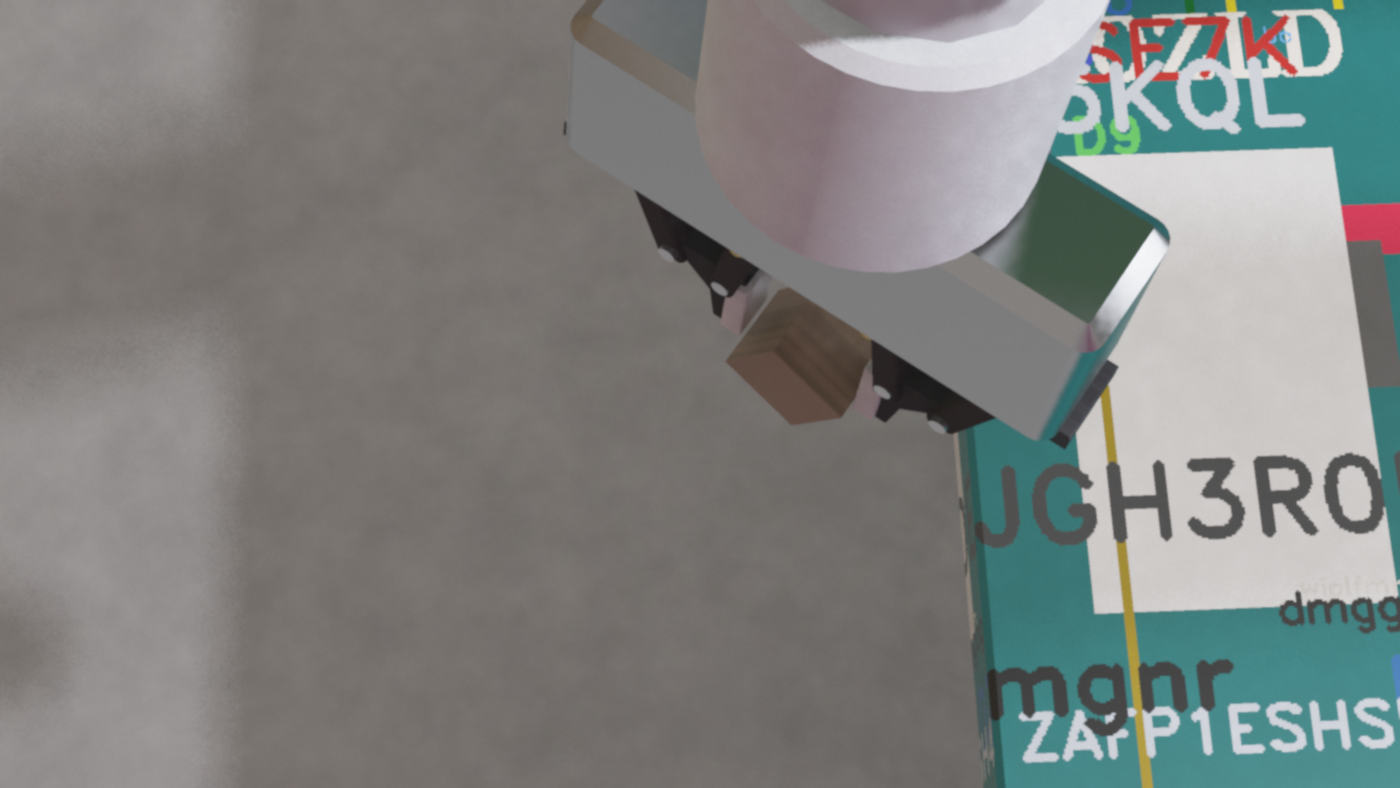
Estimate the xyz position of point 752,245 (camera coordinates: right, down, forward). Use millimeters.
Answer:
(11, -32, 534)

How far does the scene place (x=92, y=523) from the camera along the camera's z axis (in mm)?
1558

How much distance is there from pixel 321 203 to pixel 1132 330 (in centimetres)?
101.2

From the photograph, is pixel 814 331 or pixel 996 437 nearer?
pixel 814 331

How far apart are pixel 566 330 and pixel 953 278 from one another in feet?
3.69

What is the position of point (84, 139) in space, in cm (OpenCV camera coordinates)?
(-40.6, -16.8, 165.2)

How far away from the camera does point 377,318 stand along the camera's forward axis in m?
1.61

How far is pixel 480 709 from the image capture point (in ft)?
4.99

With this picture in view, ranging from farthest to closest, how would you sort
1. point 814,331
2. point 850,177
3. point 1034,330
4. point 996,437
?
point 996,437 → point 814,331 → point 1034,330 → point 850,177

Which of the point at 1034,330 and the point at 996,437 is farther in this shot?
the point at 996,437

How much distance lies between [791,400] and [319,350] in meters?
1.03

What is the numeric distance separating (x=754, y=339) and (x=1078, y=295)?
0.423 feet

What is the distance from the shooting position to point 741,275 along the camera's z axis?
1.878ft

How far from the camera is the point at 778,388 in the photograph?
0.60m

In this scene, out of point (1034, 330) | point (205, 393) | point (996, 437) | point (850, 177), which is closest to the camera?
point (850, 177)

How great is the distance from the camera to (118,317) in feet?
5.27

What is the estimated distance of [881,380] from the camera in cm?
57.3

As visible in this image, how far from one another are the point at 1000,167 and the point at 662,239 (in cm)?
14.4

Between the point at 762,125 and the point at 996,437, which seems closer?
the point at 762,125

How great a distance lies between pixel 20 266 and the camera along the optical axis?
5.312ft

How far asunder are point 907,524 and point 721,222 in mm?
1045

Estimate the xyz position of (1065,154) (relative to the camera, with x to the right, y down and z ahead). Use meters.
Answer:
(0.105, -0.069, 0.721)

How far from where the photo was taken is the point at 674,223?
57.8cm
